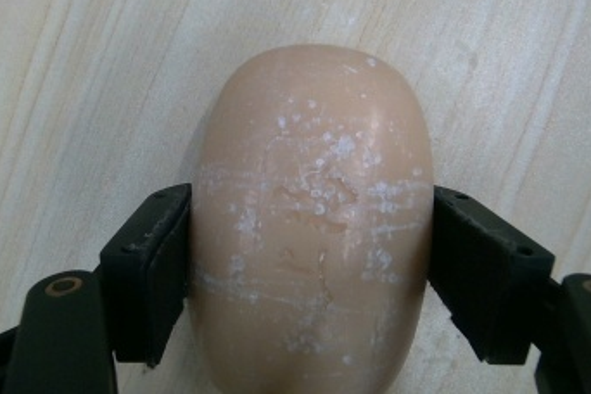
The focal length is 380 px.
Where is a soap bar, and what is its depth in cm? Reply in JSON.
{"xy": [311, 192], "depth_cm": 7.3}
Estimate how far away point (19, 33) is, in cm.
11.1
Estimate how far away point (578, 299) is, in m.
0.060
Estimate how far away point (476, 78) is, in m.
0.107
